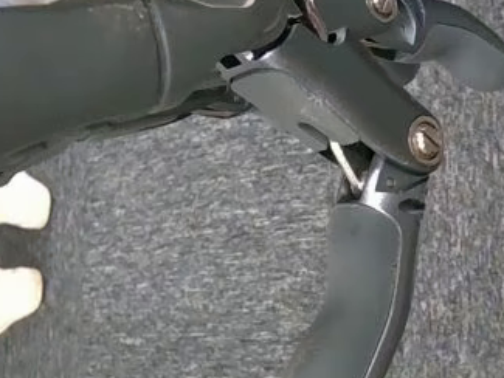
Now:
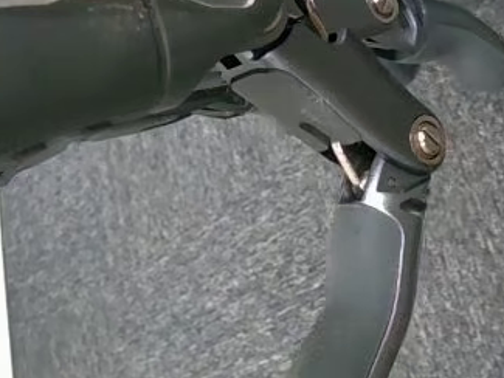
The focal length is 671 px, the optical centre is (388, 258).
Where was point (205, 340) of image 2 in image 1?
[186, 175]
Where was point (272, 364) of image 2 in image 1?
[248, 217]
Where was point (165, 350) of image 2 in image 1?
[143, 174]
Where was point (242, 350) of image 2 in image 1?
[222, 196]
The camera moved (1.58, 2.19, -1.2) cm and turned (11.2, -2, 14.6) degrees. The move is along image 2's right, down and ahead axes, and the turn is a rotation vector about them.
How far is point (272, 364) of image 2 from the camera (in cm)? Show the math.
In image 1: (248, 217)
Lens distortion: small
Corrected for the turn = (248, 217) rotated by (-11.2, 2, -14.6) degrees = (281, 381)
Parallax in y = 381 − 364 = 17 px
Pixels from centre = 381 − 258 = 123 px
Depth = (focal length × move down − pixels from centre × move ahead) ÷ parallax = (671 × 2.19 − 123 × (-1.2)) ÷ 17 = (1469.49 − (-147.6)) ÷ 17 = 1617.09 ÷ 17 = 95.1 cm
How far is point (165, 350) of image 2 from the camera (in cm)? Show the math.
In image 1: (143, 174)
Lens distortion: small
Corrected for the turn = (143, 174) rotated by (-11.2, 2, -14.6) degrees = (172, 365)
Parallax in y = 365 − 350 = 15 px
Pixels from centre = 365 − 258 = 107 px
Depth = (focal length × move down − pixels from centre × move ahead) ÷ parallax = (671 × 2.19 − 107 × (-1.2)) ÷ 15 = (1469.49 − (-128.4)) ÷ 15 = 1597.89 ÷ 15 = 106.5 cm
